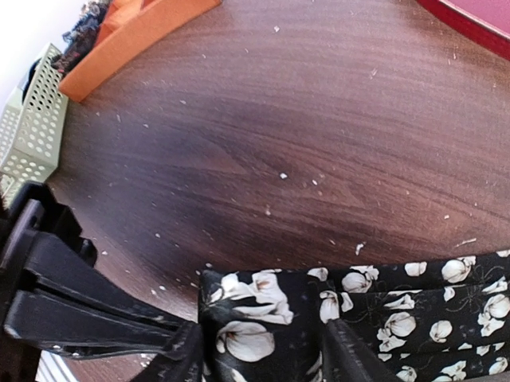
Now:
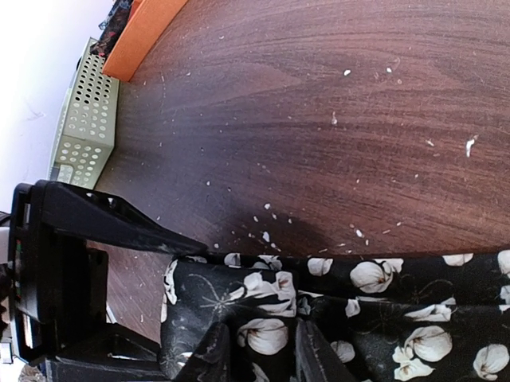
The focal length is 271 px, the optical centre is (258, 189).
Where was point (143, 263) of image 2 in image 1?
hidden
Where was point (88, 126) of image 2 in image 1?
[36, 142]
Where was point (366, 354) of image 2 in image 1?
moved
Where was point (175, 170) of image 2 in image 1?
[125, 214]
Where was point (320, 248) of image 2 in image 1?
hidden
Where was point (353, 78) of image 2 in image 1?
[287, 182]
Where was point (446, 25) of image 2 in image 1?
[366, 155]
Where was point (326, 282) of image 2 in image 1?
hidden
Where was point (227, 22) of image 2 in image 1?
[190, 88]
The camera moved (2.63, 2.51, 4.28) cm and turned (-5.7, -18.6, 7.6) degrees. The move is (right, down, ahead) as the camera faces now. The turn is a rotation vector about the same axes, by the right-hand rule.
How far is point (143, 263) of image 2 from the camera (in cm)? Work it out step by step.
Match in image 1: hidden, so can't triangulate
Estimated depth ~ 23.1 cm
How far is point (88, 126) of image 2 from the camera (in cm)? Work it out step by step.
Match in image 1: (36, 142)
Lens distortion: too large to triangulate
Estimated depth ~ 31.9 cm
